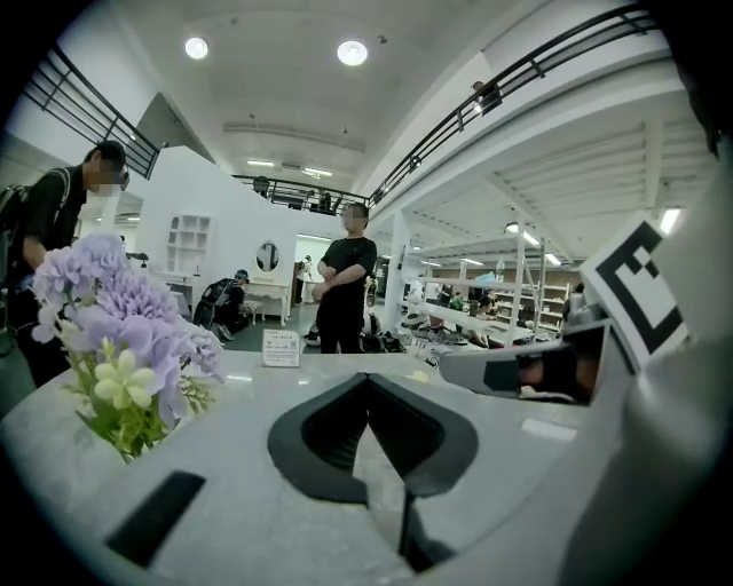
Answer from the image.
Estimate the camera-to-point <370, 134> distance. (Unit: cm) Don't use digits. four hundred sixty-two centimetres
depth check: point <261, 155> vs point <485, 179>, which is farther point <261, 155>
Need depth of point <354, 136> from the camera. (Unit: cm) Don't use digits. four hundred seventy-seven centimetres
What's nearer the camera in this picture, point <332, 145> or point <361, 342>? point <361, 342>
